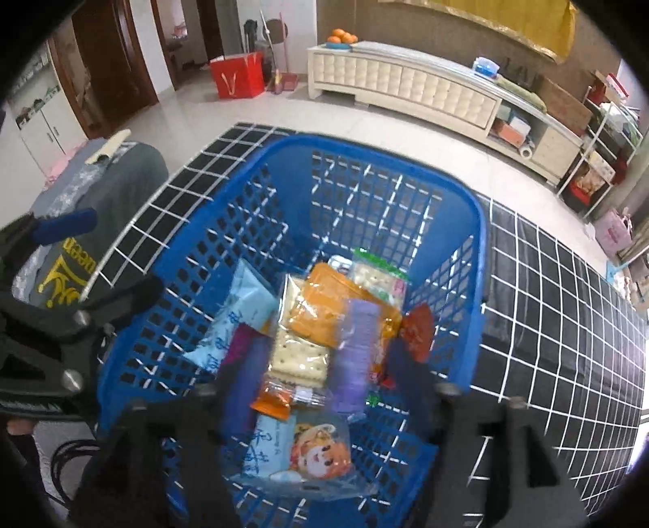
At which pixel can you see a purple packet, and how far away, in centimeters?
[357,341], 16.5 centimeters

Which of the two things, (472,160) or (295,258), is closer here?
(295,258)

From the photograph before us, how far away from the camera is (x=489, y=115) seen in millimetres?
944

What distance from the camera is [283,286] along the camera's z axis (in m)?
0.20

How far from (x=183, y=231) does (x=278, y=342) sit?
99mm

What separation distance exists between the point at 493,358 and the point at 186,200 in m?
0.46

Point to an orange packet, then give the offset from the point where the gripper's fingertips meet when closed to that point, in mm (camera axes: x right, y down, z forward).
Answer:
(321, 305), offset (-5, -15, 52)

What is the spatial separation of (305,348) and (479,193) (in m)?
0.36

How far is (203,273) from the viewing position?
0.881 feet

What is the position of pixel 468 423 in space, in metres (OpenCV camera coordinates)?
(0.042, 0.044, 0.055)

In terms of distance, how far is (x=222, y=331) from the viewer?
161 millimetres

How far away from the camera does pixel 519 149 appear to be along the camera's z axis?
39.23 inches

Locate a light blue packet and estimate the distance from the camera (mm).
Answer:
(239, 317), 170 mm

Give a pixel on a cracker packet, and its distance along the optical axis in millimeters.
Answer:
[298, 358], 166 millimeters

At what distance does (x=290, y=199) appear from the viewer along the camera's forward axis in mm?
220

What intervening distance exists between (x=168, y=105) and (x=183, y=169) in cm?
228.9

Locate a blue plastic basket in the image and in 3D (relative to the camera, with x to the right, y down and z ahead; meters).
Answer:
(479,252), at (0.091, -0.014, 0.128)

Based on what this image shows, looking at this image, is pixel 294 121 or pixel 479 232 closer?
pixel 479 232

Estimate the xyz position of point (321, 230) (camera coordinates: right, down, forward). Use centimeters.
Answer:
(-0.5, -5.0, 27.3)

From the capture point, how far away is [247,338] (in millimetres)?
168

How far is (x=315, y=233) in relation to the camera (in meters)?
0.28

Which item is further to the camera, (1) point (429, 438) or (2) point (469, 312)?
(2) point (469, 312)
